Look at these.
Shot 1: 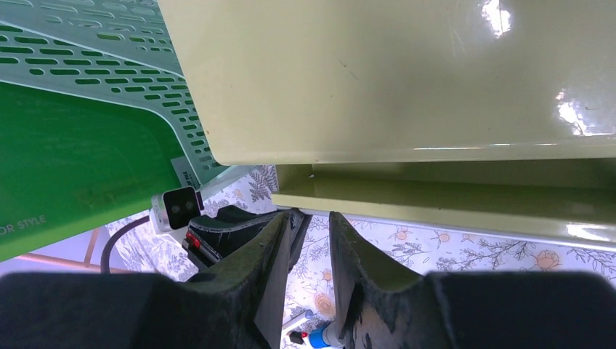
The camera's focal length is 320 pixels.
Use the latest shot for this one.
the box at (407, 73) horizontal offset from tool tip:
5.0 cm to the right
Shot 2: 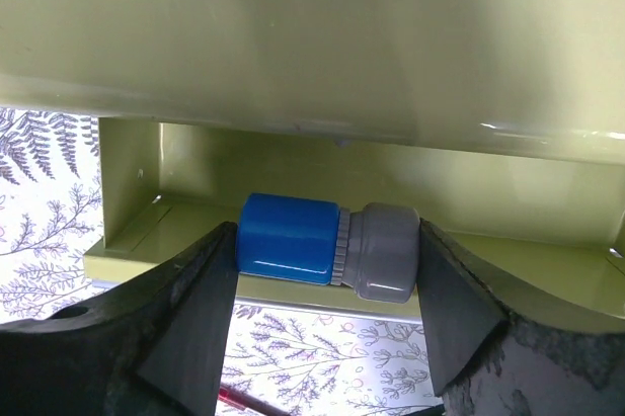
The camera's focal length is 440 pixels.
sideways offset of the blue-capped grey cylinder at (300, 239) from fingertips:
0.8 cm to the left
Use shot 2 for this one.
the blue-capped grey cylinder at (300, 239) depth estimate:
13.6 cm
